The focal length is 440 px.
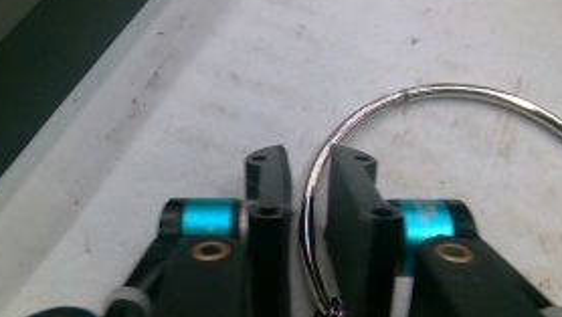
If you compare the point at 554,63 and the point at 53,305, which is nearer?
the point at 53,305

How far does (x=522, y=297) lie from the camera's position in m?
0.06

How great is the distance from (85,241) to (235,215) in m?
0.05

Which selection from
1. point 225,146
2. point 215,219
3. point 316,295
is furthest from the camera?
point 225,146

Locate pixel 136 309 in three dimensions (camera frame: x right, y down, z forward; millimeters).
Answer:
(-21, 22, 63)

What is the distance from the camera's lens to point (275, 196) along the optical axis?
0.268ft

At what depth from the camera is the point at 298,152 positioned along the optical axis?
0.12 m

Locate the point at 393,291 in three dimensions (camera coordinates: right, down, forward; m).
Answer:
(0.020, 0.023, 0.076)

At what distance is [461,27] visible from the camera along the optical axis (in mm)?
142

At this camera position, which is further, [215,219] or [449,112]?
[449,112]

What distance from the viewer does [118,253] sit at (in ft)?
0.35

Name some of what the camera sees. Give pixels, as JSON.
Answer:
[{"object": "large steel key ring", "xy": [457, 89]}]

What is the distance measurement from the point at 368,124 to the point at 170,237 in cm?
7.0

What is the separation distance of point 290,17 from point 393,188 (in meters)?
0.06

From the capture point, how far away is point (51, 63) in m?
0.11

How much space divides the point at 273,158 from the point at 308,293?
0.108 feet

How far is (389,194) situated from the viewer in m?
0.12

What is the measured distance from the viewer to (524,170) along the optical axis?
122 mm
